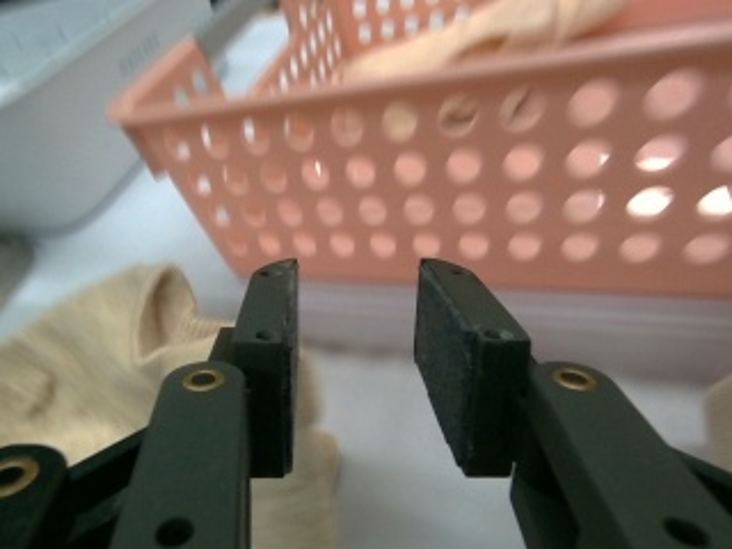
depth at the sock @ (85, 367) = 16.0 cm
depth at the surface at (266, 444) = 7.7 cm
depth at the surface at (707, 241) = 13.9 cm
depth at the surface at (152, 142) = 16.1 cm
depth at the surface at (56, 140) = 24.7 cm
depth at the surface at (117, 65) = 28.1 cm
